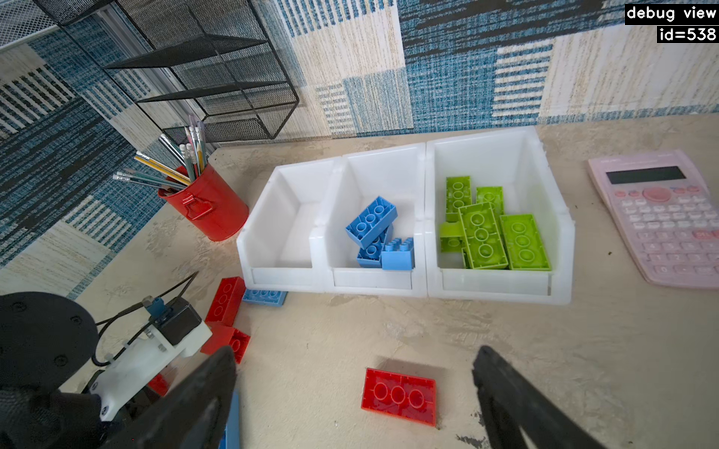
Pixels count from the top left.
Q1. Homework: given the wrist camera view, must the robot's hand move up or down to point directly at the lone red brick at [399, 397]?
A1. Down.

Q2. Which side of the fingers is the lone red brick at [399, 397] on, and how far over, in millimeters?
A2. 41 mm right.

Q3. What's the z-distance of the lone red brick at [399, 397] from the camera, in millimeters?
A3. 226 mm.

